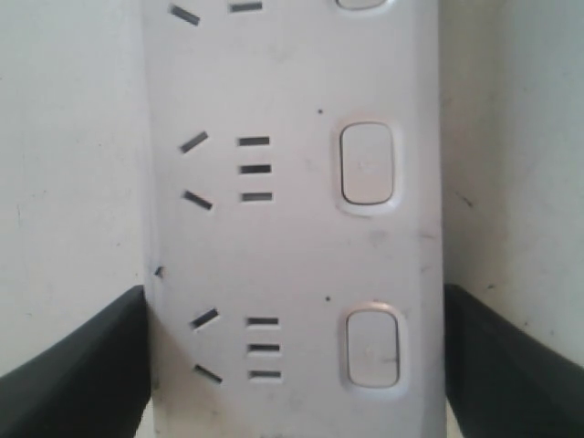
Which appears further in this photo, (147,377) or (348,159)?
(147,377)

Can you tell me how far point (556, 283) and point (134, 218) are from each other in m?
0.12

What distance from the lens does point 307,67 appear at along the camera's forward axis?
0.298 feet

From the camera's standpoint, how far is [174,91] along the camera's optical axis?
0.10m

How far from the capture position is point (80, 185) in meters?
0.15

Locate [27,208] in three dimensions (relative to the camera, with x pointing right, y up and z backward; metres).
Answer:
(-0.089, -0.003, -0.154)

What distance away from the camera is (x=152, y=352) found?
0.10 m

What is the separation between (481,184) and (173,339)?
8.2cm

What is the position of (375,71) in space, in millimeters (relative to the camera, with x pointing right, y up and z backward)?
(17, 25, -89)

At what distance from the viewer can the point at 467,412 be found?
4.01 inches

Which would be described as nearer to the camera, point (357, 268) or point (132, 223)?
point (357, 268)

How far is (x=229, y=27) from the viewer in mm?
93

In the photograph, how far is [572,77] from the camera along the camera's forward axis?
105 mm

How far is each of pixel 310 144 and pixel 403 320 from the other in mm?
40

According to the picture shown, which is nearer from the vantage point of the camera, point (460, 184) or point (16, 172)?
point (460, 184)

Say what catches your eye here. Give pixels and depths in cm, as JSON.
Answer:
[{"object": "power strip", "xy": [292, 227], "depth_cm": 9.3}]

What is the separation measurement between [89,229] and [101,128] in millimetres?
33

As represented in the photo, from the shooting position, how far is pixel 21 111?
0.15 metres
